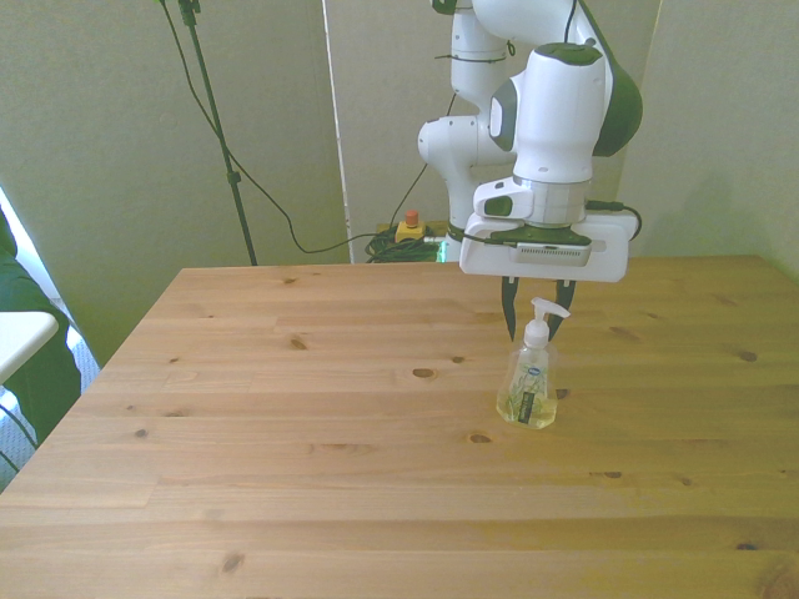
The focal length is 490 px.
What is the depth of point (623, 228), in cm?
56.3
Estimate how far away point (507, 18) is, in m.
0.680
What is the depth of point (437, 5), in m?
0.843
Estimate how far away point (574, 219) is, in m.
0.549
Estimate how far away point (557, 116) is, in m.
0.496
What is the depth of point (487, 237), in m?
0.594
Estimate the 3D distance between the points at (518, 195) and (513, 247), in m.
0.071
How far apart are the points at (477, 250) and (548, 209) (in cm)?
10.0
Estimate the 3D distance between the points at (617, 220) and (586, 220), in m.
0.036
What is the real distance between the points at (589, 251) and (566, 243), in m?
0.029
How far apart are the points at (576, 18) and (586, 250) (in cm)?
31.7
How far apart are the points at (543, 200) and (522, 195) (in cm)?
2.3
